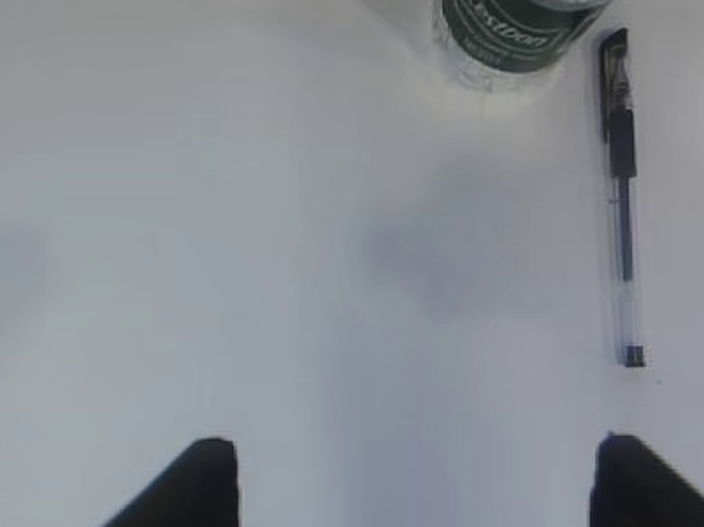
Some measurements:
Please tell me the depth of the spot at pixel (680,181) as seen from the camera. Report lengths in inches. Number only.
15.0

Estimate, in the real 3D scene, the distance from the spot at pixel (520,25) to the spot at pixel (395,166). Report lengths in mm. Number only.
82

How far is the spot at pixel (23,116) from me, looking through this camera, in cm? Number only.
34.8

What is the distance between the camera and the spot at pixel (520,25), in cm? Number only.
31.2

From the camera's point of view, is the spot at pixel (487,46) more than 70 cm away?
No.

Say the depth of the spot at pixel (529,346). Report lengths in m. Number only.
0.359

